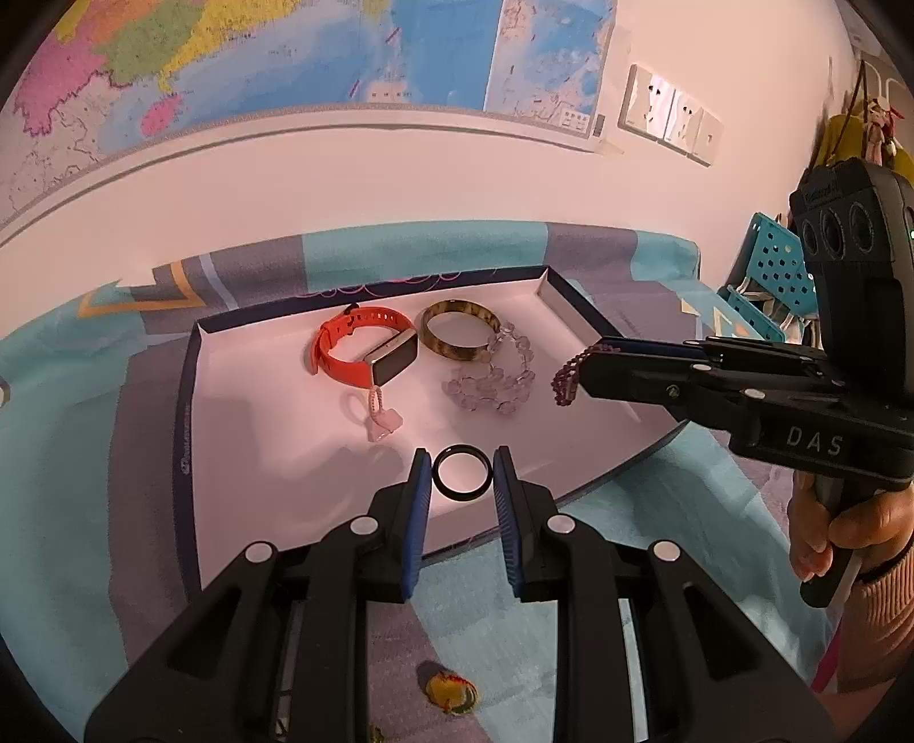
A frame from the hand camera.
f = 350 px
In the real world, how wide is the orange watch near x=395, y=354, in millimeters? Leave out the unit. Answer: 67
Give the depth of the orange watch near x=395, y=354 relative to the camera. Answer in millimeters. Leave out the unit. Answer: 213
